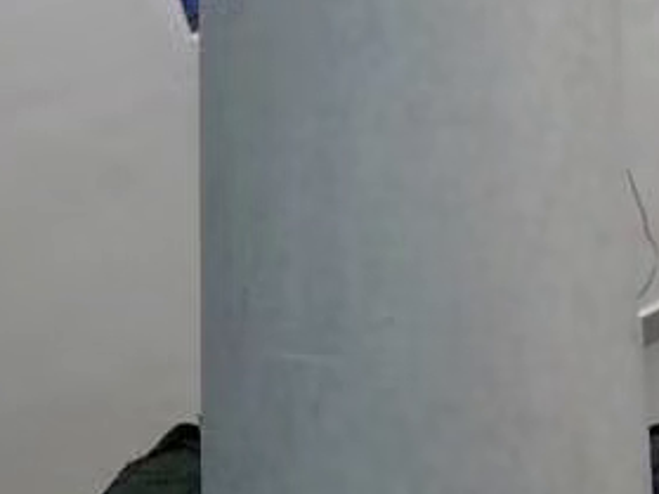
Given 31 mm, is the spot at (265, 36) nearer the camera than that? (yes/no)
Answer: No
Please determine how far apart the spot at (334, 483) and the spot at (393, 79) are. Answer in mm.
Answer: 28 mm
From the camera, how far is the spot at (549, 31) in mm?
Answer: 69 mm
